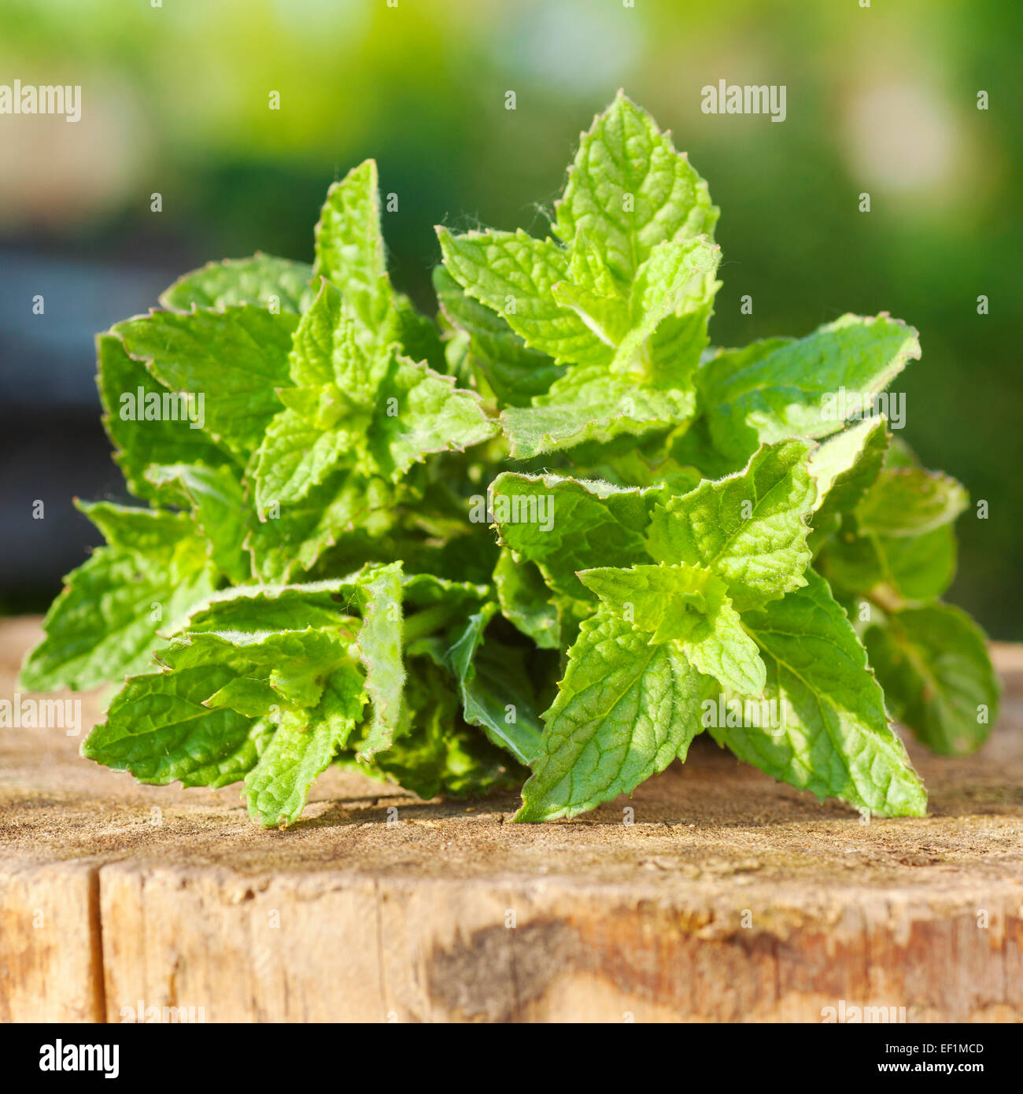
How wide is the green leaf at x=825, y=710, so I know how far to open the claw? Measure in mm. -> 27 mm.
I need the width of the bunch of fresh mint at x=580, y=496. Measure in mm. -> 150 mm.
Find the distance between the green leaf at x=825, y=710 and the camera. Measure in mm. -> 274 mm.
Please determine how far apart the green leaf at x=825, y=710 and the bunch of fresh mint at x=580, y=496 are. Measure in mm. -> 56 mm.
